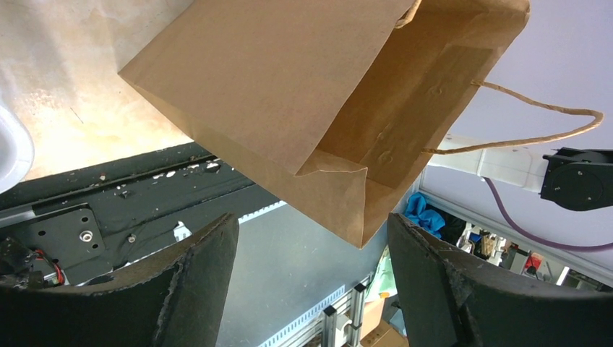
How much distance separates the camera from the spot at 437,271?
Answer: The spot at 437,271 sits about 88 mm away.
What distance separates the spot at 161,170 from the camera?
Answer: Estimated at 415 mm.
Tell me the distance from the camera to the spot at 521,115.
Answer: Its depth is about 724 mm.
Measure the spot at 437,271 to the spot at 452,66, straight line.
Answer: About 228 mm apart.
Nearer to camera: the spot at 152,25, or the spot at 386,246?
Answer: The spot at 152,25 is the nearer one.
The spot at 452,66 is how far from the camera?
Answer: Roughly 263 mm from the viewpoint.
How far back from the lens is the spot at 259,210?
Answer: Maybe 552 mm.
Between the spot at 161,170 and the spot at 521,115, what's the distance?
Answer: ~769 mm
